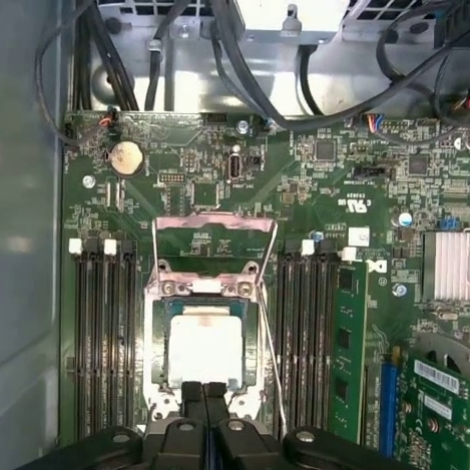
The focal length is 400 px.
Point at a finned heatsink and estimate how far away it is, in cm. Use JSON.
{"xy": [463, 261], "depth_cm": 23.5}
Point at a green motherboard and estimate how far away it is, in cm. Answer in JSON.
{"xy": [354, 202], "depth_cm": 24.6}
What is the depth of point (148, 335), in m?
0.247
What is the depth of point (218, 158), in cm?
24.7
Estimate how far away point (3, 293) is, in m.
0.175
